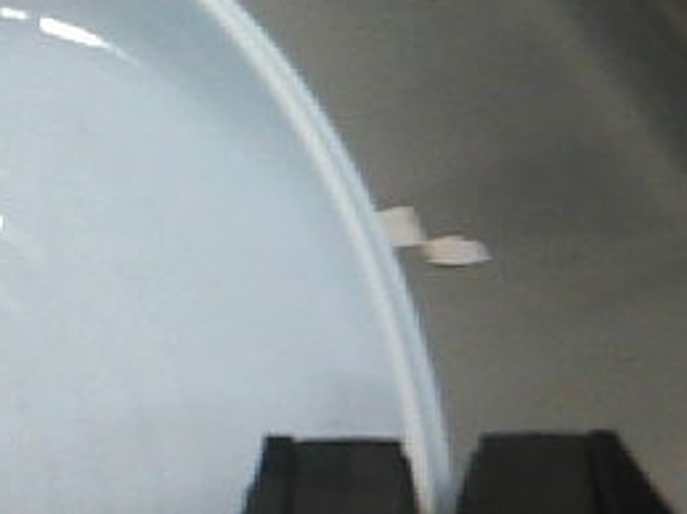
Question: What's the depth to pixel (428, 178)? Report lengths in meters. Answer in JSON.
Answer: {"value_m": 1.581}

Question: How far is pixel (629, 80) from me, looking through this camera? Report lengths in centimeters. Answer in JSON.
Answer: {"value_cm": 165.9}

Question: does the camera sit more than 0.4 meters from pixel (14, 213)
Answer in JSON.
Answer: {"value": false}

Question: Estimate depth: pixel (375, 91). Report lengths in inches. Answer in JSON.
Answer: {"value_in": 67.7}

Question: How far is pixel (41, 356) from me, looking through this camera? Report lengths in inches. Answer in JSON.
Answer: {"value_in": 6.2}

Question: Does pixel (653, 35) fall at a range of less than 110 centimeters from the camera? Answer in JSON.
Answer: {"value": false}

